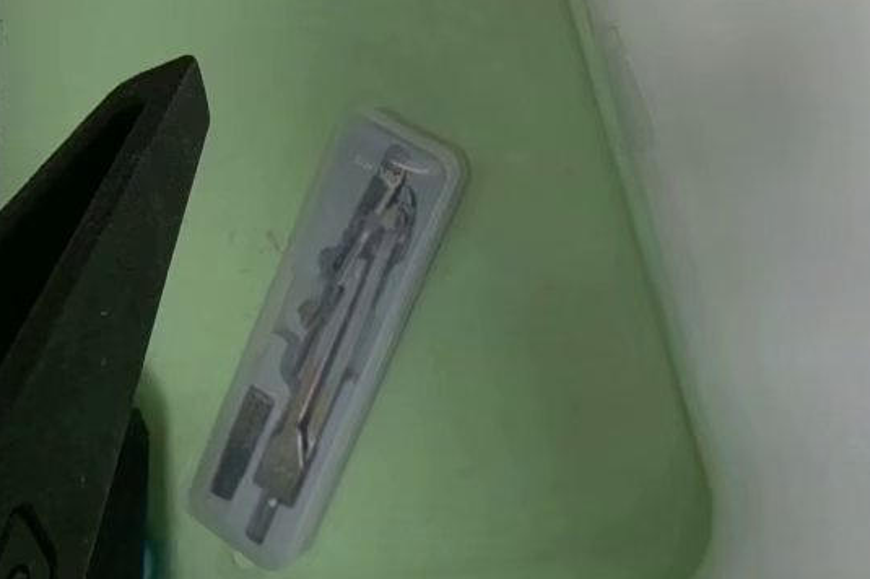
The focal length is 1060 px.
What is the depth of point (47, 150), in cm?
32.3
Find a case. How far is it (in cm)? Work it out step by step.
Pixel: (324, 334)
Endpoints: (232, 549), (414, 128)
Size in pixels = √((414 − 232)² + (549 − 128)²) = 459 px
Actual size ≈ 12.6 cm
Depth = focal length × actual size / size in pixels = 1060 × 12.6 / 459 = 29.1 cm
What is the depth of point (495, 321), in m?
0.270
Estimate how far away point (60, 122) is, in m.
0.320
